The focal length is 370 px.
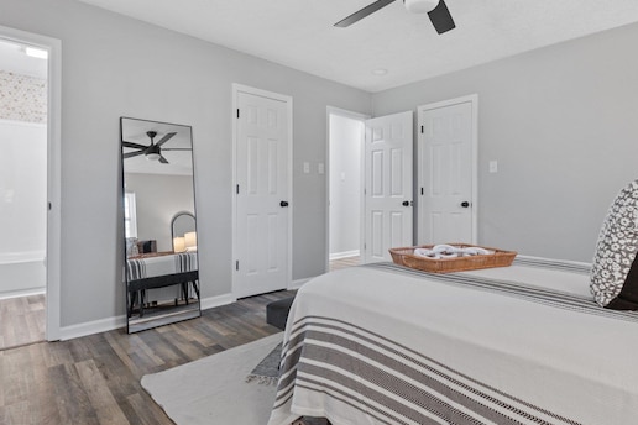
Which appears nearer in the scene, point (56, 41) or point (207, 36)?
point (56, 41)

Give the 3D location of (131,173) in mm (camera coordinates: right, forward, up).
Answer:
(-1553, 3112, 327)

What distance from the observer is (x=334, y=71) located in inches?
169

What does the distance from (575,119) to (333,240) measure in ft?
13.1

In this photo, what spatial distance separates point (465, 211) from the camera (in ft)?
13.5

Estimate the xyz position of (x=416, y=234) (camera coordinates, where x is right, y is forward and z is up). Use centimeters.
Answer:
(120, 456, -26)

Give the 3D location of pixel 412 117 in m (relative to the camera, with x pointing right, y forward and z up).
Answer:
(1.15, 4.51, 1.16)

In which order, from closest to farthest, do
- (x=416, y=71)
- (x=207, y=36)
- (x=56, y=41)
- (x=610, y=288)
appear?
1. (x=610, y=288)
2. (x=56, y=41)
3. (x=207, y=36)
4. (x=416, y=71)

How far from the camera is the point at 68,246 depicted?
9.26 ft

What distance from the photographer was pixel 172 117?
334 centimetres

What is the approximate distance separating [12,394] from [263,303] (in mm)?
1994

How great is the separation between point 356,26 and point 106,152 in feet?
7.61

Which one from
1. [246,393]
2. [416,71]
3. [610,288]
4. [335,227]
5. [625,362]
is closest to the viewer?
[625,362]

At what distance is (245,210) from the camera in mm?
3847

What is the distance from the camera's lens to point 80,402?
1930 mm

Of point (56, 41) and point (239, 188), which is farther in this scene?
point (239, 188)

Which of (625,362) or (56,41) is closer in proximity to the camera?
(625,362)

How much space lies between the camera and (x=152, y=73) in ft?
10.5

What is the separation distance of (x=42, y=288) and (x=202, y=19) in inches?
136

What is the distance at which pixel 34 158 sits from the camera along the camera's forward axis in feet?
15.5

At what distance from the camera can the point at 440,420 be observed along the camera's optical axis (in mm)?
1030

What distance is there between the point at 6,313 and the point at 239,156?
2505 mm

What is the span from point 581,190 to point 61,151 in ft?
14.2
